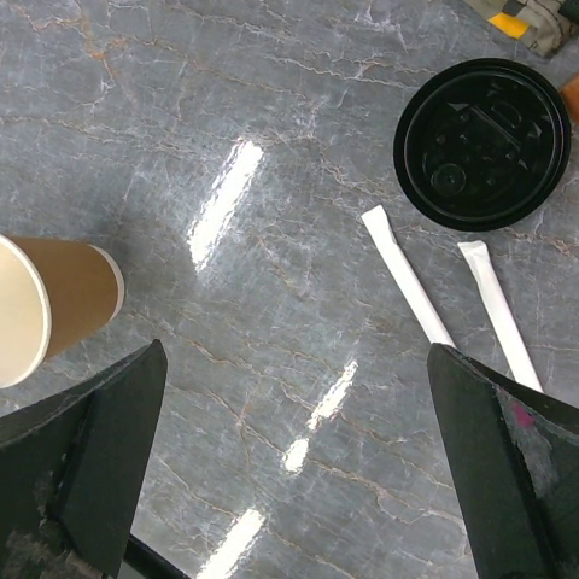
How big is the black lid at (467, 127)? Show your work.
True size ≈ 8.9 cm
Edge pixels: (428, 82), (536, 207)
Apparent size = sqrt((536 - 428)^2 + (207 - 82)^2) = 165 px
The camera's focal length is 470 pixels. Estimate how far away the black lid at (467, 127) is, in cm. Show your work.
Distance = focal length * true size / apparent size = 470 * 8.9 / 165 = 25.4 cm
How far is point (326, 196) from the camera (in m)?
0.297
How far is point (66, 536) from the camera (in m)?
0.087
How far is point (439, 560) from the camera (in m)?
0.321
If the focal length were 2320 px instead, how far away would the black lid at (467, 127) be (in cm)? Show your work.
Distance = focal length * true size / apparent size = 2320 * 8.9 / 165 = 125.1 cm
